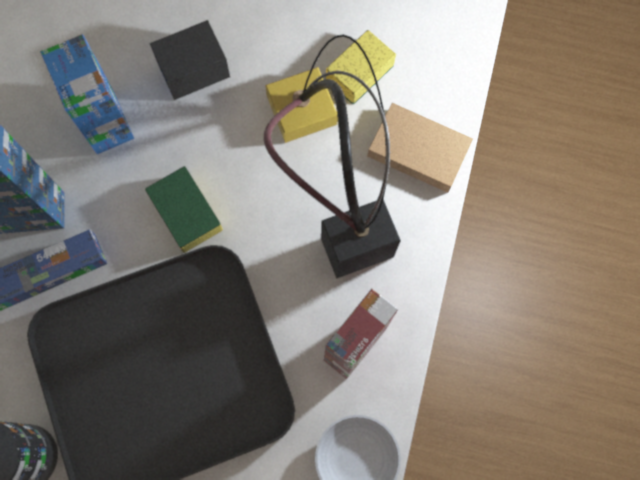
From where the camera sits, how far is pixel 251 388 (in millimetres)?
1123

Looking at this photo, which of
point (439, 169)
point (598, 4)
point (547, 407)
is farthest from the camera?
point (598, 4)

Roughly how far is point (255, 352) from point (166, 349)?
0.409 feet

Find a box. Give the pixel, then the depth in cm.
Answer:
[359,333], 97.2 cm

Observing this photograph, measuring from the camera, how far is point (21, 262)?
1.131 metres

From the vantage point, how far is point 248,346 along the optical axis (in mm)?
1138

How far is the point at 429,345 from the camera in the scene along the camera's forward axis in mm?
1144

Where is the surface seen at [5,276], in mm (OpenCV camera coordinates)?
(-437, 51, 1126)

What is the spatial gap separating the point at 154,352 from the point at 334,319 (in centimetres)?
25.6

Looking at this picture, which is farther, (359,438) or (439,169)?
(439,169)

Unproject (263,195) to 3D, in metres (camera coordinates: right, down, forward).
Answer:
(-0.083, -0.066, 1.197)

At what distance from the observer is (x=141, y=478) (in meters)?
1.092

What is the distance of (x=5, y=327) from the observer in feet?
3.754

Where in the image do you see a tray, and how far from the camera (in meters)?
(161, 371), 1.128 meters

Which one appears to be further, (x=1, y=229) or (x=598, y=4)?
(x=598, y=4)

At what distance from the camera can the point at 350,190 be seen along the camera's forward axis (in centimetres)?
96.3

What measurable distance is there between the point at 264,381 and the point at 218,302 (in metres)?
0.130

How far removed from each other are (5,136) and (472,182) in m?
1.160

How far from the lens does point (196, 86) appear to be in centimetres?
122.3
